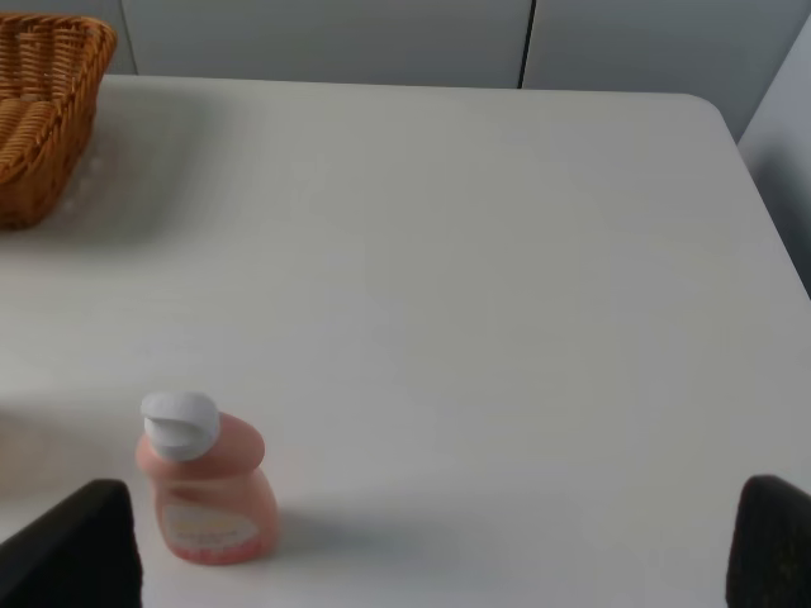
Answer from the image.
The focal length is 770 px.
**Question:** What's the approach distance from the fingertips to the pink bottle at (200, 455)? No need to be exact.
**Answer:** 0.17 m

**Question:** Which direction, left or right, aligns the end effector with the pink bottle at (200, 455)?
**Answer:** left

